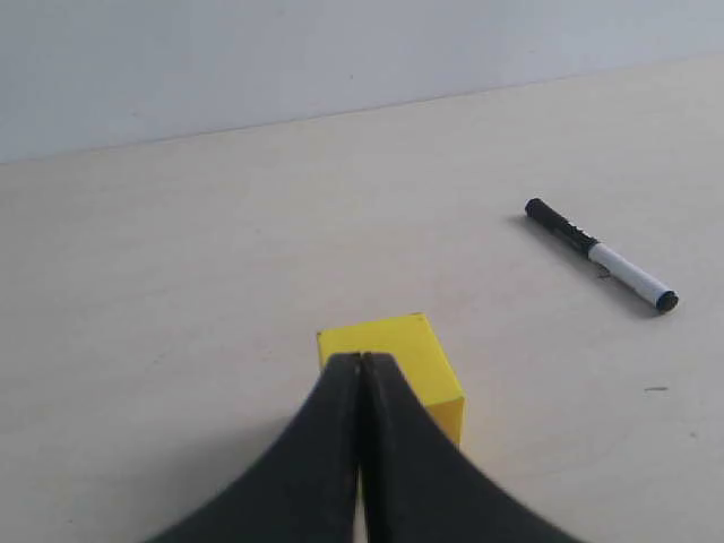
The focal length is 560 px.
How far into the scene is the marker @ (600, 256), counting from the camera? Measure in mm. A rough figure will do. Digits only.
=> 422
Tell which is farther away: the surface at (352, 37) or the surface at (680, 232).
=> surface at (352, 37)
Is the surface at (638, 282) less than 500 millimetres from the camera?
=> Yes
What distance is the surface at (76, 266) from the camera at? Measure in mm. A rough figure will do. Digits only.
=> 453
the depth at the surface at (619, 462)? Measure in mm. A rough figure will do. Digits only.
=> 291
